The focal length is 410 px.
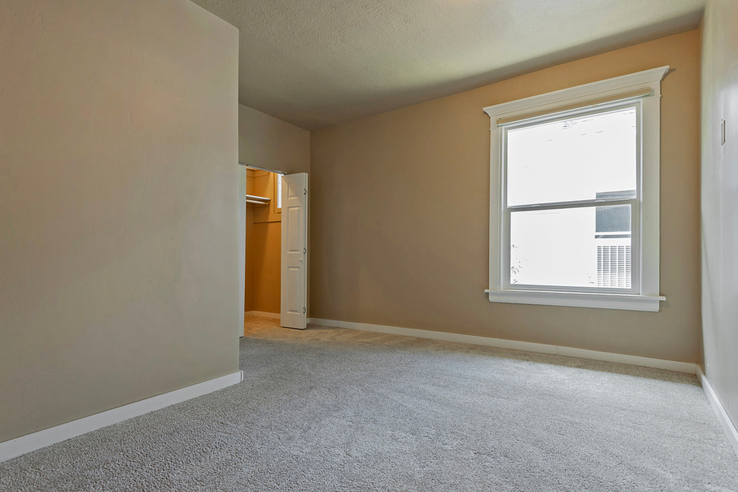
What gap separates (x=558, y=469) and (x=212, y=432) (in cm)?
171

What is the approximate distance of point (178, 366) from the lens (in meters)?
2.63

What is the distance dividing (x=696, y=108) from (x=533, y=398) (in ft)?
9.01

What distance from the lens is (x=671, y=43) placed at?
3581 millimetres

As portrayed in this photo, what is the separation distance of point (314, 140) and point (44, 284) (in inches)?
171

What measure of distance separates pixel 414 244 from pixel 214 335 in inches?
108

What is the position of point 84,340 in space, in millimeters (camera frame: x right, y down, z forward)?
(-1548, 514, 2138)

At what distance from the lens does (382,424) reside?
226cm

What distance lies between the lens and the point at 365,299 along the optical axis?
211 inches

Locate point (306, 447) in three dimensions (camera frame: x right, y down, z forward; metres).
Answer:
(-0.31, 0.99, 1.96)

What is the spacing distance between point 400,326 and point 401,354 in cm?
106

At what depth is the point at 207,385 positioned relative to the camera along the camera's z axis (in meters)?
2.80

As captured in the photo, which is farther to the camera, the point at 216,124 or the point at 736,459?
the point at 216,124

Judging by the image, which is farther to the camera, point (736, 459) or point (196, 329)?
point (196, 329)

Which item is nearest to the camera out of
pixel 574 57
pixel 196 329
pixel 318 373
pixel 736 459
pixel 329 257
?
pixel 736 459

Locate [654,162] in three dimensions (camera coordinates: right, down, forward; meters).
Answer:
(2.42, -0.71, 3.59)

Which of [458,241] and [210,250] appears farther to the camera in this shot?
[458,241]

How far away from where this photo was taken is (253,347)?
4.24 m

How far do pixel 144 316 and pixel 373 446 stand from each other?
157 cm

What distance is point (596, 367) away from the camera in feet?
11.6

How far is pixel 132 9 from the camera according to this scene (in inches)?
97.4

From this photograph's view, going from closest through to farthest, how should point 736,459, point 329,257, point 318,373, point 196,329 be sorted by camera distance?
point 736,459, point 196,329, point 318,373, point 329,257

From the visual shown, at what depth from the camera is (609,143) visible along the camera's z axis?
382cm
